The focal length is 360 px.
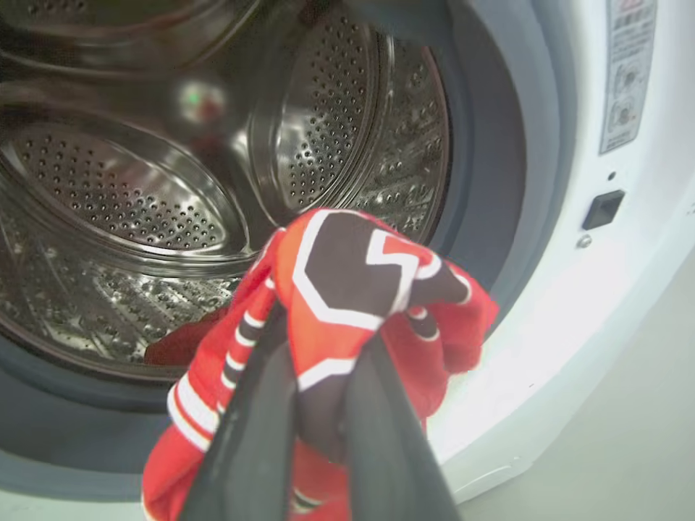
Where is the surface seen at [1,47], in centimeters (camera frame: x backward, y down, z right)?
(-33.2, -22.4, -36.1)

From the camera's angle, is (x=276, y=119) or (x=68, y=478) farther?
(x=276, y=119)

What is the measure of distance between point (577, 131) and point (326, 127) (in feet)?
1.348

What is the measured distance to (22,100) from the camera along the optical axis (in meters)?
0.369

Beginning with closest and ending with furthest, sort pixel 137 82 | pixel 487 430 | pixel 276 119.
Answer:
pixel 487 430 < pixel 137 82 < pixel 276 119

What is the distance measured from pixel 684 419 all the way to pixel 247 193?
31.65 inches

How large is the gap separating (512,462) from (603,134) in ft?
1.218

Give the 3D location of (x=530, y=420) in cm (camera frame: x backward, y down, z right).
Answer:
(-33.8, 14.6, 16.6)

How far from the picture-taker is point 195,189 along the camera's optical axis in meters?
0.507

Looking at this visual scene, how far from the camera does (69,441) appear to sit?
19.2 centimetres

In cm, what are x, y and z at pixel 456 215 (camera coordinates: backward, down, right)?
(-25.6, -3.2, 7.6)

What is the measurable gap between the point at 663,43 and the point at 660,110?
3.7cm

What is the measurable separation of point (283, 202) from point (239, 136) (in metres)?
0.126

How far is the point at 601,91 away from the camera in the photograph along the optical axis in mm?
168

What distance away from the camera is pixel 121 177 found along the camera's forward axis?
462 millimetres

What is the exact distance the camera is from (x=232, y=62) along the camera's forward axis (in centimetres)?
43.3

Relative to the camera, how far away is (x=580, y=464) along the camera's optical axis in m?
0.560

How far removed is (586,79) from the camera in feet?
0.530

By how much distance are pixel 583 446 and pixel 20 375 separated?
718 mm

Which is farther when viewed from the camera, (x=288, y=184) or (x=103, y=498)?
(x=288, y=184)

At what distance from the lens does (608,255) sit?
0.248m

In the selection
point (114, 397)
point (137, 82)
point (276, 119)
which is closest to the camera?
point (114, 397)

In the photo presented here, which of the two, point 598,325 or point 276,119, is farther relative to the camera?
point 276,119
